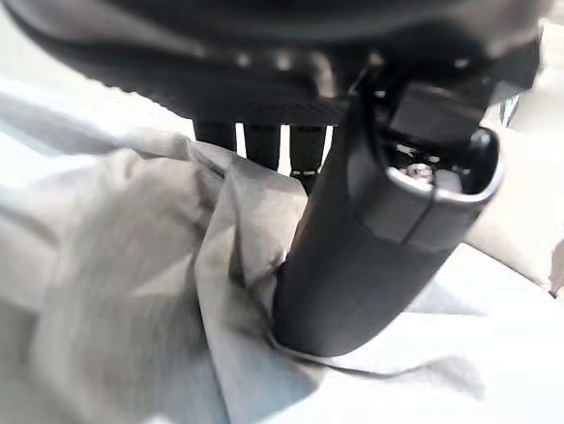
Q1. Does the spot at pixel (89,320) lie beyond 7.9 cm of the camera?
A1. yes

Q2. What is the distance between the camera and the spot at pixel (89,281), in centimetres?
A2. Maybe 10.8 cm.

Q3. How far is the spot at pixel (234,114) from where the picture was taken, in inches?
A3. I'd estimate 3.0 in.

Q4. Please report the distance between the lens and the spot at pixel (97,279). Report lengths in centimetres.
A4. 10.9 cm or so.

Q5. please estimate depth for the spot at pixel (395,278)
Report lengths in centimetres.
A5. Close to 6.5 cm.

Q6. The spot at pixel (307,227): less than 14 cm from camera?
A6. yes

